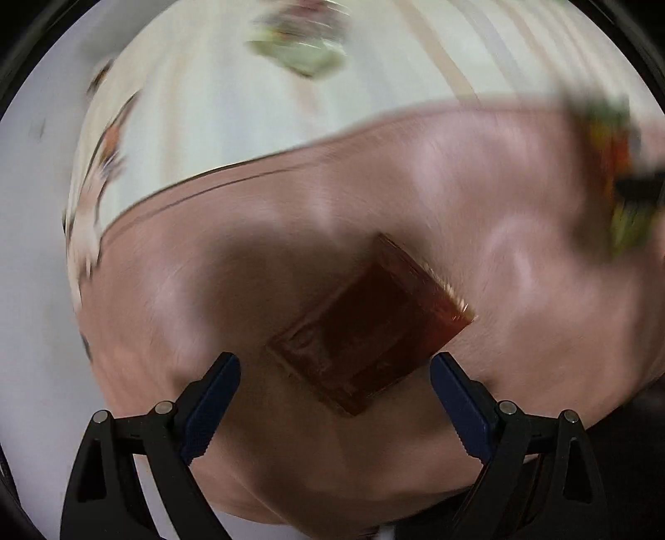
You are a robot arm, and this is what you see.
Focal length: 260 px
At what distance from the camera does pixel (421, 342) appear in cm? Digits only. 12.5
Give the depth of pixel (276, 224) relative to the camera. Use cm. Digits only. 13.5
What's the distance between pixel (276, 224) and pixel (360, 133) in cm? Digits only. 6.9
